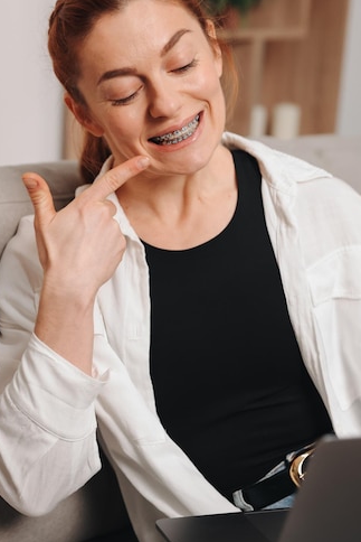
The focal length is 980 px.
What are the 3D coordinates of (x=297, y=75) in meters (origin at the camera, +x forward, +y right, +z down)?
(4.11, 0.49, -0.82)

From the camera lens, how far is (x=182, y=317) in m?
1.40

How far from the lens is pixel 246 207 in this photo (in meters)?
1.47

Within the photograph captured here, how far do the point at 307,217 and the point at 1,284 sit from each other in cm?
47

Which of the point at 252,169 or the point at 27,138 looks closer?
the point at 252,169

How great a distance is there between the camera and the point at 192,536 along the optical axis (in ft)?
3.75

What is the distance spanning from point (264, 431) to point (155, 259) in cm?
29

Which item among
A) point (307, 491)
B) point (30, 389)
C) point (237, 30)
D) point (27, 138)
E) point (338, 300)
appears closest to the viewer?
point (307, 491)

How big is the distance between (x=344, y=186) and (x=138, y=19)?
43 centimetres

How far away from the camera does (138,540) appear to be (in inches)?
61.2

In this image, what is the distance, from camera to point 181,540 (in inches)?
44.7

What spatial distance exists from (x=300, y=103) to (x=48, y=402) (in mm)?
3093

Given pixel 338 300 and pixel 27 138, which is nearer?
pixel 338 300

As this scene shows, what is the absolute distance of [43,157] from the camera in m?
3.11

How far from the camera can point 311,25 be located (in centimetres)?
405

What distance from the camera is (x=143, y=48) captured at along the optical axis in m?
1.33

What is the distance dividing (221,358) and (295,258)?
185 millimetres

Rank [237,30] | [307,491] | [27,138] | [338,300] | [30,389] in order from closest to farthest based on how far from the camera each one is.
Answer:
[307,491], [30,389], [338,300], [27,138], [237,30]

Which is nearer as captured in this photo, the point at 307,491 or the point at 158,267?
the point at 307,491

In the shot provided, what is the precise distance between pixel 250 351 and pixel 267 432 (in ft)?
0.40

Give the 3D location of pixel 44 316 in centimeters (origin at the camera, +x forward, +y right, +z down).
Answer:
(123, -17, 6)

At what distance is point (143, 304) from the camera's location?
1379mm

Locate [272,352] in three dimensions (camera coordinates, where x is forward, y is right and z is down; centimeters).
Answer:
(141, 13, 12)
